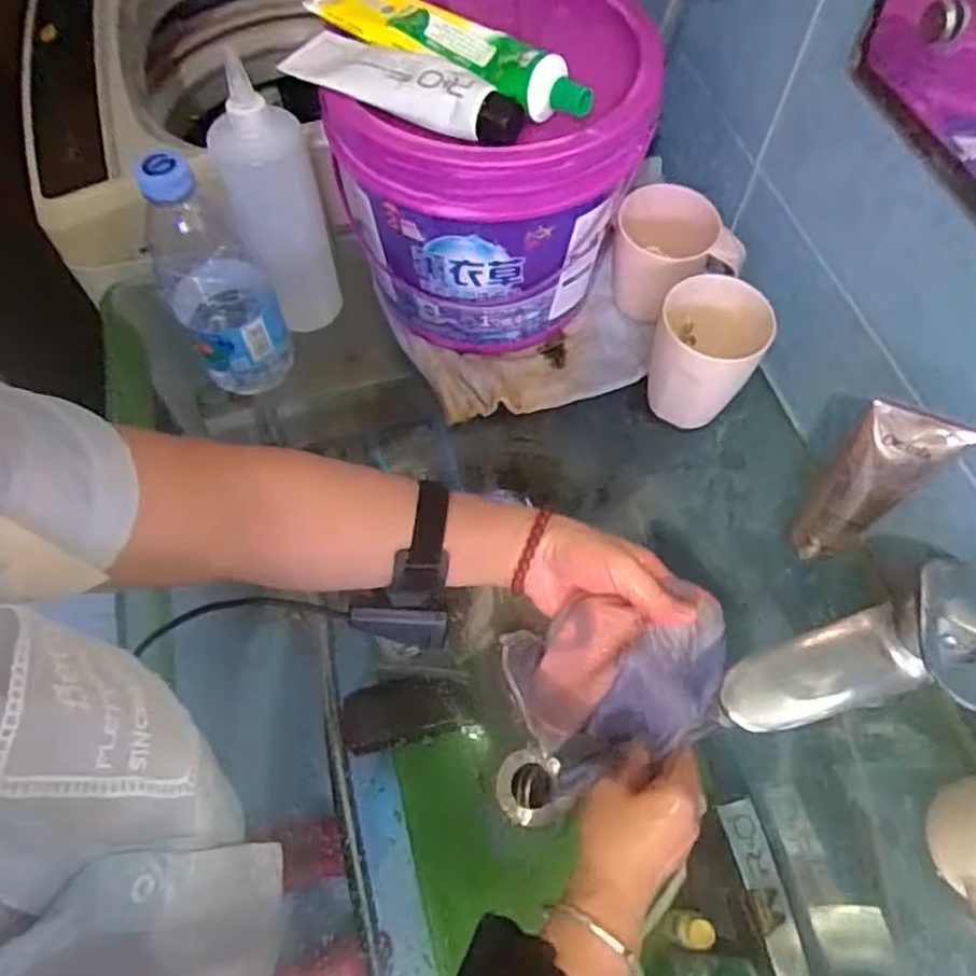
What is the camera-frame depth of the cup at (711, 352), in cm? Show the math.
Opposite edges: (702, 273), (702, 427)
Actual size parallel to the image plane ~ 11.5 cm
Size in the image = 427 - 273 = 154 px
Focal length ~ 730 px
Distance from the camera = focal length * actual size / size in the image = 730 * 11.5 / 154 = 54.5 cm
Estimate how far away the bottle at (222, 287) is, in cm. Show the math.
Opposite edges: (140, 158), (276, 387)
Actual size parallel to the image plane ~ 18.9 cm
Size in the image = sqrt((276 - 140)**2 + (387 - 158)**2) = 266 px
Distance from the camera = focal length * actual size / size in the image = 730 * 18.9 / 266 = 51.9 cm
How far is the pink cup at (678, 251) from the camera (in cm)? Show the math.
Opposite edges: (656, 183), (655, 321)
Actual size parallel to the image plane ~ 11.1 cm
Size in the image = sqrt((656 - 655)**2 + (321 - 183)**2) = 138 px
Distance from the camera = focal length * actual size / size in the image = 730 * 11.1 / 138 = 58.7 cm
